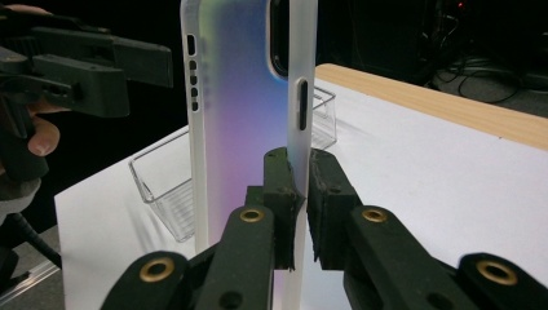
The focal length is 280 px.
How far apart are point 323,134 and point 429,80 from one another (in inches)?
58.51

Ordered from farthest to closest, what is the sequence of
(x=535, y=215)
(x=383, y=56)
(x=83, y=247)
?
(x=383, y=56), (x=83, y=247), (x=535, y=215)

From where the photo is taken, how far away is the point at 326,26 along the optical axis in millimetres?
1367

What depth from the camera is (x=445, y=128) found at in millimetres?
372

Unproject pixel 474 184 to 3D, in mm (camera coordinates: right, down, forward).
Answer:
(214, 31, 296)

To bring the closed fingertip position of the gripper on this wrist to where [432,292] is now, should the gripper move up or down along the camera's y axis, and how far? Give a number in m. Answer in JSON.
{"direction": "down", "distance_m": 0.017}

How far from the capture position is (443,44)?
1620 mm

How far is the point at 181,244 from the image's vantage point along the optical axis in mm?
318

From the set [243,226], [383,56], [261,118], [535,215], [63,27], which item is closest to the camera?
[243,226]

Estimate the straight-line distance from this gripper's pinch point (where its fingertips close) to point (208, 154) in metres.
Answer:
0.041

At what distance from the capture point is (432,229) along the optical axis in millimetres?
268

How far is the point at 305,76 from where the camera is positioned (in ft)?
0.231

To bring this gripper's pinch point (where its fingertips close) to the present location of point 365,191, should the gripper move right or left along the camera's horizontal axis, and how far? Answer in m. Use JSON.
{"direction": "right", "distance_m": 0.096}

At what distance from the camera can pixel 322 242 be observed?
77mm

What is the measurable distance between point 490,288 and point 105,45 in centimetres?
20.5

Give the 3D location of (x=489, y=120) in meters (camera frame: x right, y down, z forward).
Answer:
(0.304, -0.048, 0.392)

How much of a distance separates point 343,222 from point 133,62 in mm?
160

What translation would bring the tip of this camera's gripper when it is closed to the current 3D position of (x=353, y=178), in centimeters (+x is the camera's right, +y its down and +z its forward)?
(8.7, 2.3, 22.7)

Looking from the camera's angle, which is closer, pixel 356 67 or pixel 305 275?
pixel 305 275

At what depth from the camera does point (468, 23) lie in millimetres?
1587

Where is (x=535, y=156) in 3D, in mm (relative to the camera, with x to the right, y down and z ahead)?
(287, 3, 305)

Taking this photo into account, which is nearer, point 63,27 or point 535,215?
point 63,27

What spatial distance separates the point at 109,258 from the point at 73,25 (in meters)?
0.256

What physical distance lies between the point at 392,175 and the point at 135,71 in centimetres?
28.6

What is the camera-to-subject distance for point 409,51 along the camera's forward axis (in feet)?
4.726

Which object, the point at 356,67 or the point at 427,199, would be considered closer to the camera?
the point at 427,199

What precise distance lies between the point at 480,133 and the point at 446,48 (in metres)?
1.561
